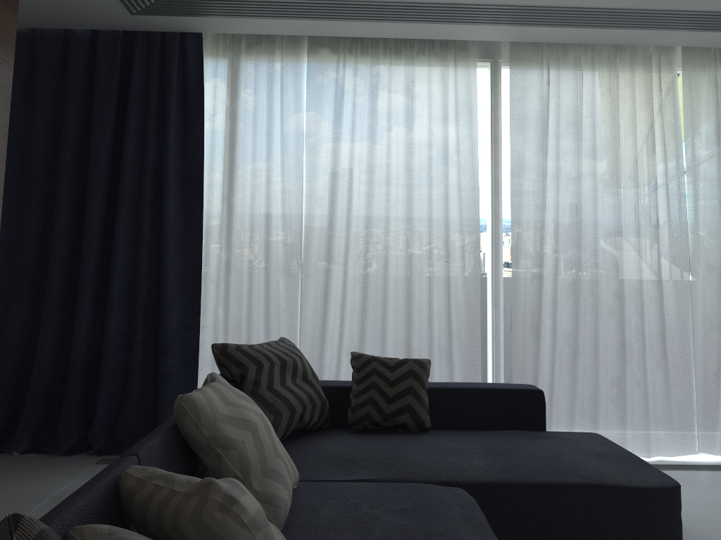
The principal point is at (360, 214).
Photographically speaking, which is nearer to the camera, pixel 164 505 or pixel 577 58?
pixel 164 505

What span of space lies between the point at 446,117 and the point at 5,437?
128 inches

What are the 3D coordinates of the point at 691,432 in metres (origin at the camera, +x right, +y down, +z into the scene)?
(1.99, 1.31, 3.74)

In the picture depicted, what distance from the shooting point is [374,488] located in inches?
84.9

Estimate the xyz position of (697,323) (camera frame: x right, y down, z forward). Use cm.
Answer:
(207, 67, 382)

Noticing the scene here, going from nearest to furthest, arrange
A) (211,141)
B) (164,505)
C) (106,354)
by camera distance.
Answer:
(164,505) < (106,354) < (211,141)

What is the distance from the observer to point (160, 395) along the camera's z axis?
12.0 ft

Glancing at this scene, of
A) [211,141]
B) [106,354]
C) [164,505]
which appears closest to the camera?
[164,505]

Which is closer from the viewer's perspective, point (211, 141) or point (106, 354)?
point (106, 354)

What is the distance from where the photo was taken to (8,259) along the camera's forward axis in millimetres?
3728

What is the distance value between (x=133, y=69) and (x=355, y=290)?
76.1 inches

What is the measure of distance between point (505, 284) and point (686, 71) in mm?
1795

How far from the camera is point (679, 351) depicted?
3.80 metres

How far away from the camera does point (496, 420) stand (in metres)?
3.13

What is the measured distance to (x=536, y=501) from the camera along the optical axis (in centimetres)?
228

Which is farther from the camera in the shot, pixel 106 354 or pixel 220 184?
pixel 220 184

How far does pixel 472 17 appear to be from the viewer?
3571mm

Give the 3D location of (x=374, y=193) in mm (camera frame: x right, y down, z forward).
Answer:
(86, -130, 3878)

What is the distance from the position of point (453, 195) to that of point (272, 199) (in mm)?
1137

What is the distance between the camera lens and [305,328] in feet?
12.5

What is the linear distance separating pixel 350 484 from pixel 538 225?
2.16 metres

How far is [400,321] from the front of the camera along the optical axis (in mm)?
3827

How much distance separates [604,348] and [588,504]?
1.69 m
